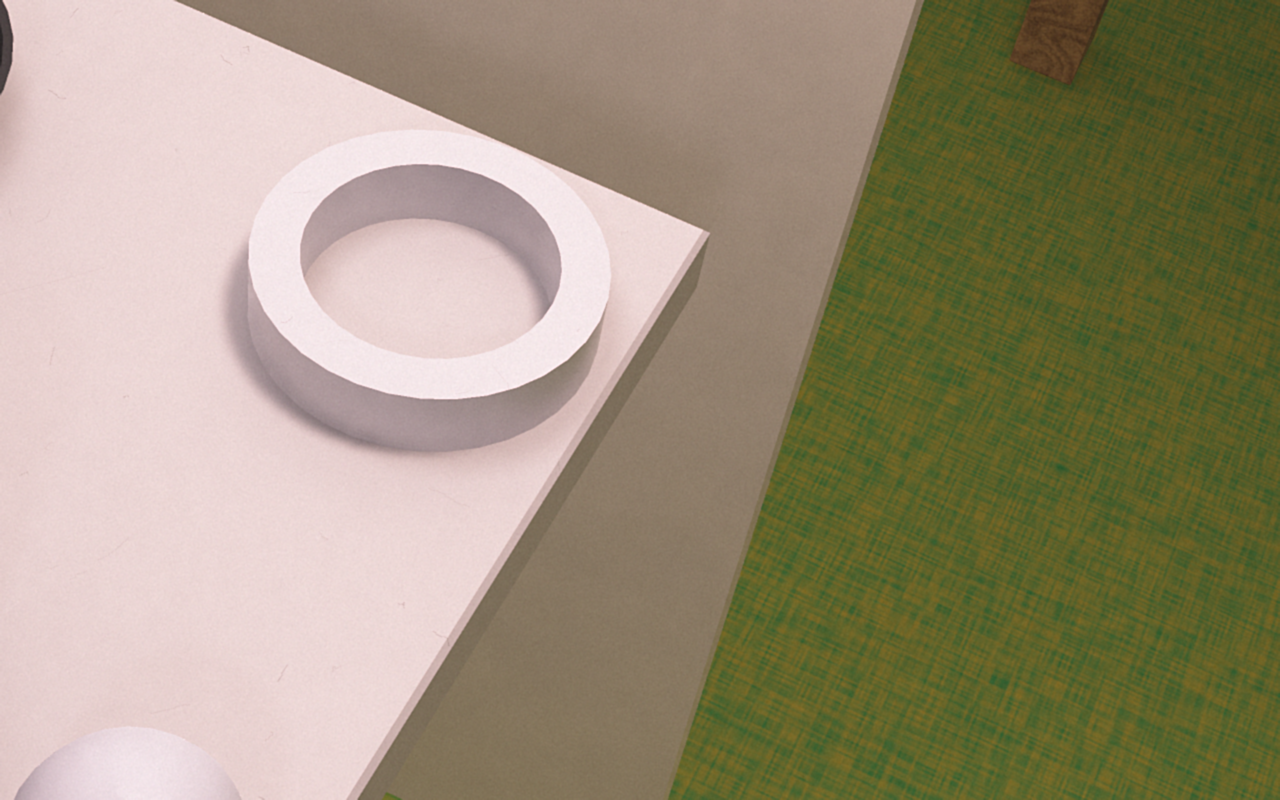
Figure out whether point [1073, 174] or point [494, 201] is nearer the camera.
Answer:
It's point [494, 201].
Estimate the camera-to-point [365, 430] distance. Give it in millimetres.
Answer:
633 millimetres from the camera.
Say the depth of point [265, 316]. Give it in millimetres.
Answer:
It's roughly 630 millimetres from the lens.
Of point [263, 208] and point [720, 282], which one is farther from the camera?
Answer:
Farther: point [720, 282]
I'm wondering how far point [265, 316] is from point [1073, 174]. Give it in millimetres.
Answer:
Estimated: 1448 millimetres.
